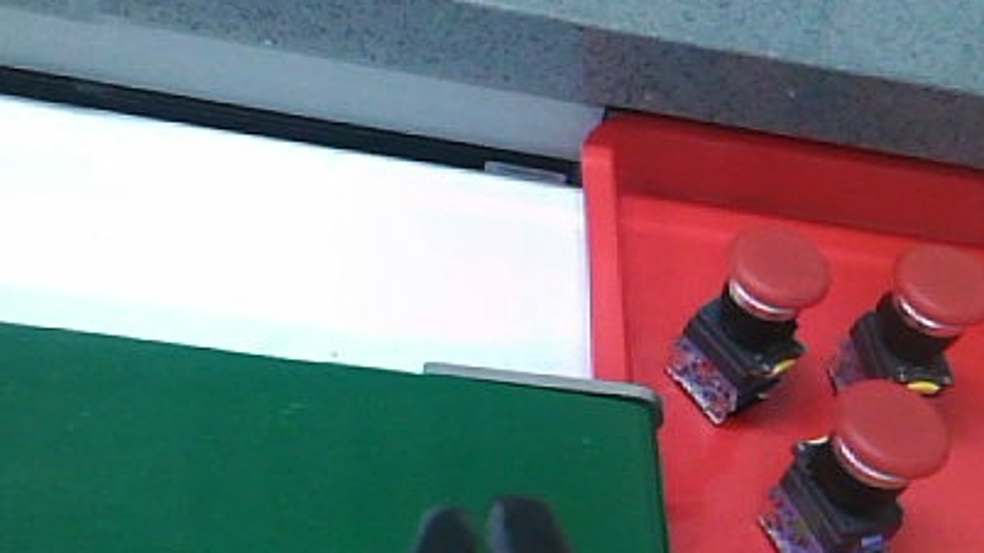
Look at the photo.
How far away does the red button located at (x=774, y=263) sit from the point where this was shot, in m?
Approximately 0.43 m
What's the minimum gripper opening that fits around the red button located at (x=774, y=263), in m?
Approximately 0.04 m
